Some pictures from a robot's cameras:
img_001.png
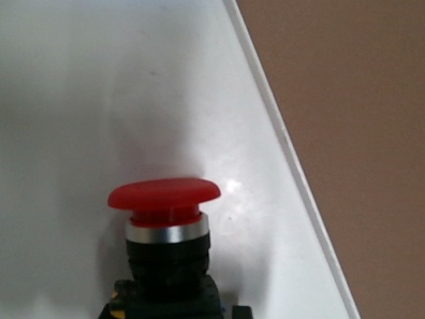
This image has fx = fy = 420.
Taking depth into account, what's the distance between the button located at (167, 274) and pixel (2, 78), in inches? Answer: The distance is about 3.7 in.
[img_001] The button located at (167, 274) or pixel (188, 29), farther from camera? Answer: Farther: pixel (188, 29)
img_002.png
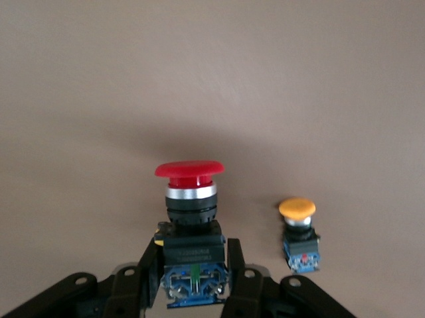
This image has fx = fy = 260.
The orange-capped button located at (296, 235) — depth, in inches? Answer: Maybe 11.4 in.
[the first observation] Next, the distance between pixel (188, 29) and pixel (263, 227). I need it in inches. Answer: 3.2 in or so.
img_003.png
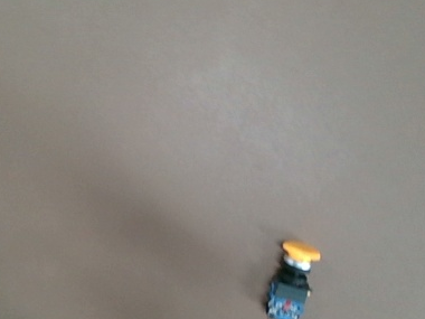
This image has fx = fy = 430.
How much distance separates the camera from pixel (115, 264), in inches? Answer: Looks like 18.2 in.
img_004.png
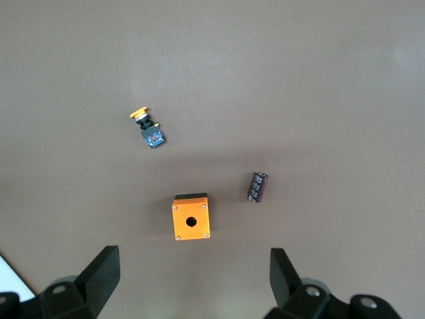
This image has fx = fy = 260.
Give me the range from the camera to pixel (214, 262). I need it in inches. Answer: About 24.0 in from the camera.
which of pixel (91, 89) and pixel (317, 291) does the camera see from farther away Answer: The more distant is pixel (91, 89).
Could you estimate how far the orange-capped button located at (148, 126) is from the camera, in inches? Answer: The depth is 20.4 in.
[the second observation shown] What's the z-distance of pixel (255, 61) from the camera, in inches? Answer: That's 11.1 in.
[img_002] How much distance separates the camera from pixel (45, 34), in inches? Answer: Close to 10.9 in.
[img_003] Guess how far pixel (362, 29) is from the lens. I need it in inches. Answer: 18.2 in.
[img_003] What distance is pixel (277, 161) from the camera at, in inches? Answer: Somewhere near 18.3 in.
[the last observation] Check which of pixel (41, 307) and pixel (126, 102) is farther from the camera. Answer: That's pixel (126, 102).
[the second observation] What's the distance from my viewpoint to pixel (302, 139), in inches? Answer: Pixel (302, 139) sits about 11.7 in away.
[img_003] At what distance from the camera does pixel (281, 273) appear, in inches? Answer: 17.9 in, roughly.
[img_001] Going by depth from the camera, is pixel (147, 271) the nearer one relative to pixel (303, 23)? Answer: Yes
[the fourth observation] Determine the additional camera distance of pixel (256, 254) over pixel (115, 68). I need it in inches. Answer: About 3.8 in.
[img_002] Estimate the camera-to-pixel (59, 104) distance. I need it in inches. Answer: It's 11.4 in away.
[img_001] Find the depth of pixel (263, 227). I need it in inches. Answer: It's roughly 6.5 in from the lens.
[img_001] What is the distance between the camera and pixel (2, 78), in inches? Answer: Maybe 6.1 in.
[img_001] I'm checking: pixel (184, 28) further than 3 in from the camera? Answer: Yes
